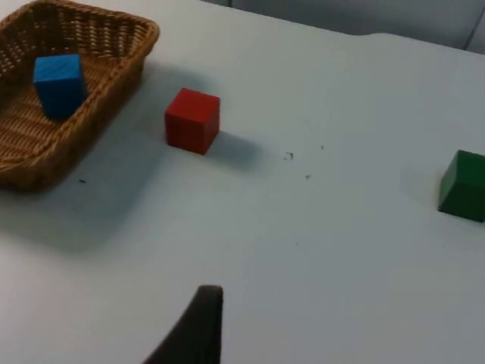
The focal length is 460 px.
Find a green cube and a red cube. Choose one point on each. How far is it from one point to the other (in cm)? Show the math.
Green cube: at (464, 185), depth: about 46.4 cm
Red cube: at (192, 120), depth: about 50.8 cm
Offset across the image: about 28.5 cm
Depth offset = 50.8 - 46.4 = 4.4 cm
Distance = sqrt(offset across the image^2 + depth offset^2) = sqrt(28.5^2 + 4.4^2) = 28.8 cm
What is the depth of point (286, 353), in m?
0.392
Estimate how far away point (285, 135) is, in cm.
57.2
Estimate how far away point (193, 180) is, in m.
0.517
